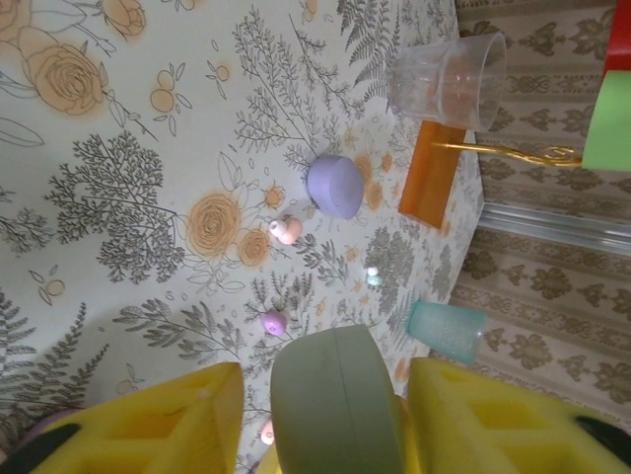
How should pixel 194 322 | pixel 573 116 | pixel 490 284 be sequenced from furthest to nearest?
pixel 490 284, pixel 573 116, pixel 194 322

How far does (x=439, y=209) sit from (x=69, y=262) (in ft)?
1.48

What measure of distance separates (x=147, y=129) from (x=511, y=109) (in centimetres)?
56.9

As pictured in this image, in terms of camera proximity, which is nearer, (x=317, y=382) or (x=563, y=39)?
(x=317, y=382)

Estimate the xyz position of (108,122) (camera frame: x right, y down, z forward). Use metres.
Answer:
(-0.096, -0.053, 0.175)

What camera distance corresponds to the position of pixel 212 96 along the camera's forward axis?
0.711ft

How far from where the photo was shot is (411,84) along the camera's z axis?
1.176 feet

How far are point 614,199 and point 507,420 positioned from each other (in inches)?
30.46

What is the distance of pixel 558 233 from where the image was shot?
0.77m

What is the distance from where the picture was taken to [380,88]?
14.29 inches

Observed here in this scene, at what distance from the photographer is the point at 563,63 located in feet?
1.59

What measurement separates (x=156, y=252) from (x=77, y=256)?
0.04 m

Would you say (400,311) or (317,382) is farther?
(400,311)

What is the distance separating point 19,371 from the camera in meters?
0.17

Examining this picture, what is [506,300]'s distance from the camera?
0.77 meters

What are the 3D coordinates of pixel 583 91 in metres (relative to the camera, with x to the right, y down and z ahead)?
(0.353, -0.195, 0.508)

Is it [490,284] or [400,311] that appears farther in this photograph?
[490,284]

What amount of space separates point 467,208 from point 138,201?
0.64m

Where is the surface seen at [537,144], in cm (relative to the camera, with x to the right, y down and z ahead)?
(36.1, -15.3, 62.7)

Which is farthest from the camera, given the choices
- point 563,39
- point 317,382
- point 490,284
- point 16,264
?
point 490,284

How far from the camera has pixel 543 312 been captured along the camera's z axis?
73.0 centimetres

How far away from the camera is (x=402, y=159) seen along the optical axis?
0.44 meters
